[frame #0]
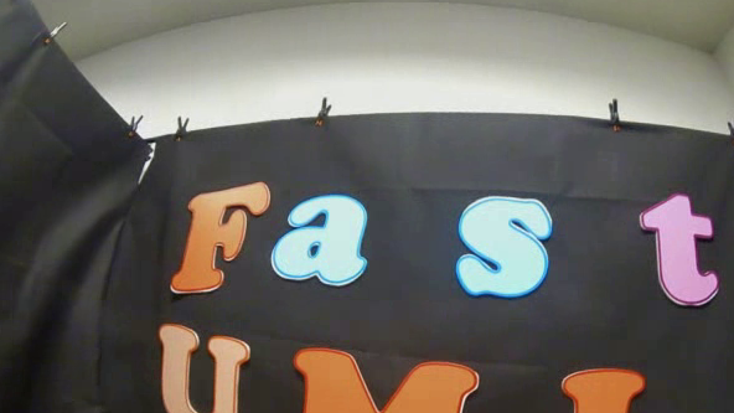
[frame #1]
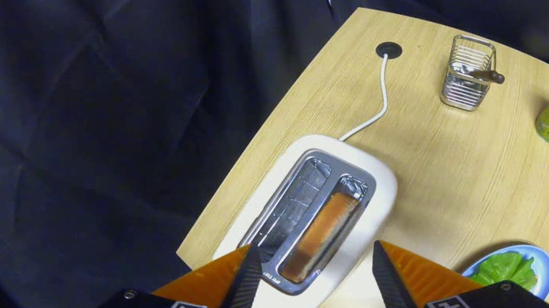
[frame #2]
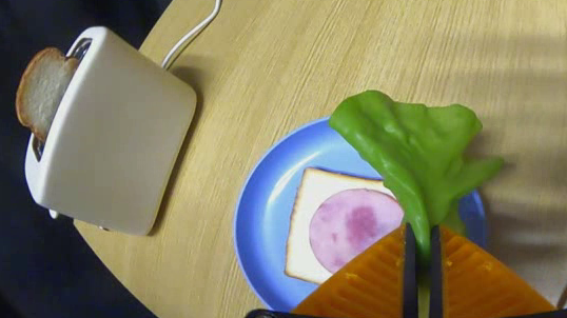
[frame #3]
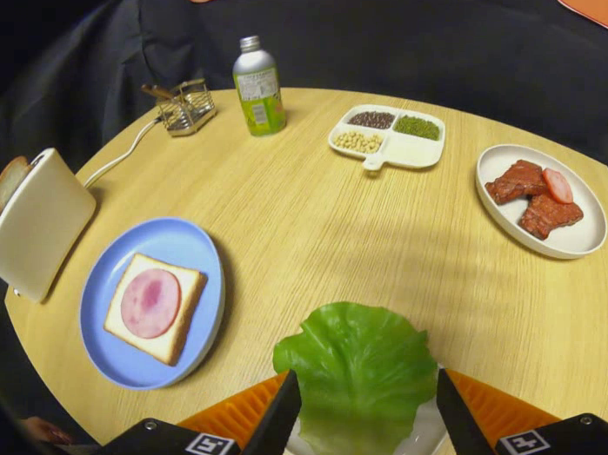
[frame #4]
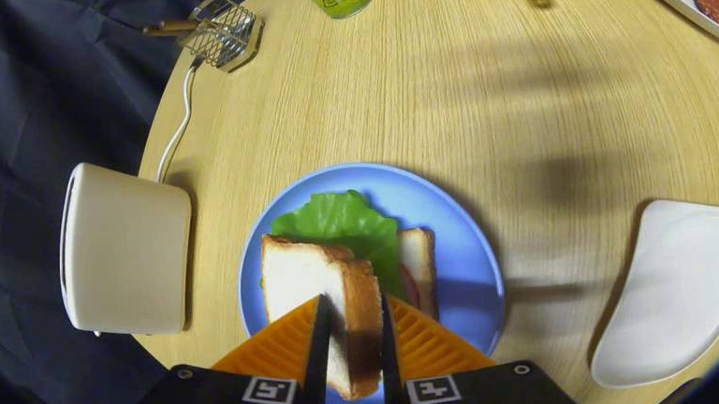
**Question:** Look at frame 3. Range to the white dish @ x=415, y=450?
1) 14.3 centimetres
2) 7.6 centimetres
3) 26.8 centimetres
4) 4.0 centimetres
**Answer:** 1

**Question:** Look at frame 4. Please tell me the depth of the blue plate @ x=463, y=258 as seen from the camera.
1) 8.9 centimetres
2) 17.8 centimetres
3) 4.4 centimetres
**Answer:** 2

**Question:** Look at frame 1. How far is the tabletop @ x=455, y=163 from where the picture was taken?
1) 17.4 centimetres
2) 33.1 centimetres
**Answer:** 2

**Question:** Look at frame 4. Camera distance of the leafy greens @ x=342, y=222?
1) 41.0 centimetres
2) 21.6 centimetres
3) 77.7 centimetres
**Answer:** 2

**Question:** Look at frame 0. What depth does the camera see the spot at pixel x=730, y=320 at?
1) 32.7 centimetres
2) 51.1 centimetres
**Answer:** 2

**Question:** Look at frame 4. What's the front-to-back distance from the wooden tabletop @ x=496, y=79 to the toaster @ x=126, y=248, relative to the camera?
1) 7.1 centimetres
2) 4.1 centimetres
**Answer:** 1

